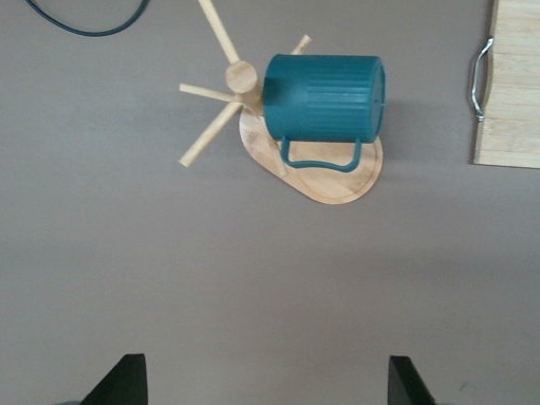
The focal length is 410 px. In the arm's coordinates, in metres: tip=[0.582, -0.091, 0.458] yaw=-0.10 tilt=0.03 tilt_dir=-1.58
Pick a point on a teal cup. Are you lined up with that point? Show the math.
Teal cup: pixel (321, 98)
Where the gripper would land: (285, 230)
Error right in the picture ≈ 0.038 m
Error up in the picture ≈ 0.148 m
Picture right, in the arm's axes = (cos(yaw), sin(yaw)) = (cos(-0.10), sin(-0.10)) = (0.995, -0.100)
Picture up, in the arm's axes = (-sin(yaw), cos(yaw)) = (0.100, 0.995)
Move = error right · picture right + error up · picture up = 0.038 · (0.995, -0.100) + 0.148 · (0.100, 0.995) = (0.053, 0.143) m
Target = tip + move = (0.582, -0.091) + (0.053, 0.143) = (0.635, 0.052) m
Length of the move = √(0.053² + 0.143²) = 0.153 m
Lined up (within 0.02 m)? 0.153 ≥ 0.02, so no
